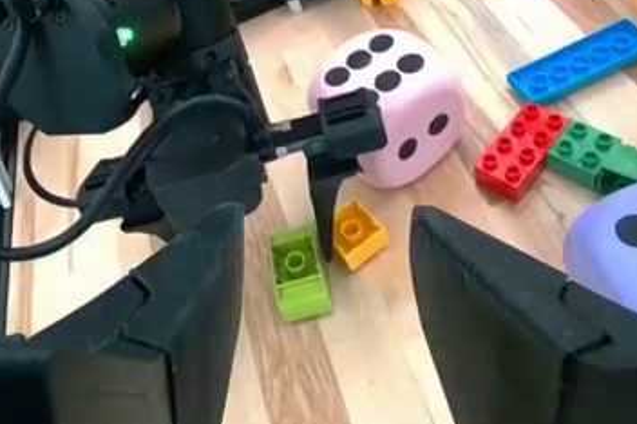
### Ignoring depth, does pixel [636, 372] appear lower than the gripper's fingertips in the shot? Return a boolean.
true

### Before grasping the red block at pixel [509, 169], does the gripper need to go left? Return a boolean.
false

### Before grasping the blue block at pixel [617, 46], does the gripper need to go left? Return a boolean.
false

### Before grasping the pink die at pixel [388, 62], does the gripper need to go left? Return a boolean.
false

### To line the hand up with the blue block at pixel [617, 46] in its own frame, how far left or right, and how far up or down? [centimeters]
23 cm right; 4 cm down

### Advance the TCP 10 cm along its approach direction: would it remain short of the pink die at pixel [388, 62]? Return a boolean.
true

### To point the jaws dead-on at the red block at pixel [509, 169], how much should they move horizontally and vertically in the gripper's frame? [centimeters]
14 cm right; 10 cm down

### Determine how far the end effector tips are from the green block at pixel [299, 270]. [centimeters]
28 cm

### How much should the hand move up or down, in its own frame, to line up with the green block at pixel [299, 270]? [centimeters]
16 cm down

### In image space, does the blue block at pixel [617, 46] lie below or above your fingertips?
above

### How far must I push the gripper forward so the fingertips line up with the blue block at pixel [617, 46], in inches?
12 in

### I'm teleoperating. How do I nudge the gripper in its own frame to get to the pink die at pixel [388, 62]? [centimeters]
6 cm right; 4 cm down; 27 cm forward

